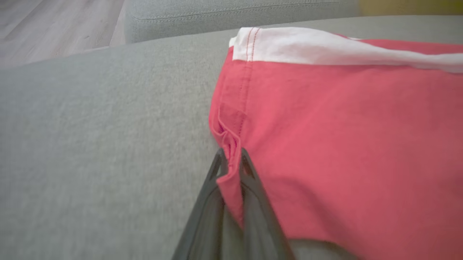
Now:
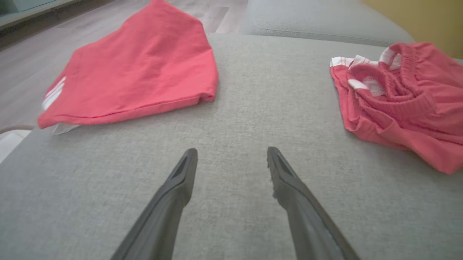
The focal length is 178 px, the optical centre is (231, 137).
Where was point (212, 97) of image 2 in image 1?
out of view
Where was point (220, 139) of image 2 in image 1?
out of view
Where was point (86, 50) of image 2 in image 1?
out of view
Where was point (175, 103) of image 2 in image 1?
out of view
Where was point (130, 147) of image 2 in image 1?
out of view
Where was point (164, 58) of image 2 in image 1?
out of view
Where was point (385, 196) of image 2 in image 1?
out of view
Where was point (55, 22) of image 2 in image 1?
out of view
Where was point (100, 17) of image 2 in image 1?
out of view
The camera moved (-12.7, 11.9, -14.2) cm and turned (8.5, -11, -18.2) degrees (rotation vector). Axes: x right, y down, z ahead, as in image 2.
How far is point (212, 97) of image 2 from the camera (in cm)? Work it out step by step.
Same point in image 1: out of view, so can't triangulate
Estimated depth ≈ 19.4 cm
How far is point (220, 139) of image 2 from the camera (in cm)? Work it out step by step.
Same point in image 1: out of view, so can't triangulate
Estimated depth ≈ 17.1 cm
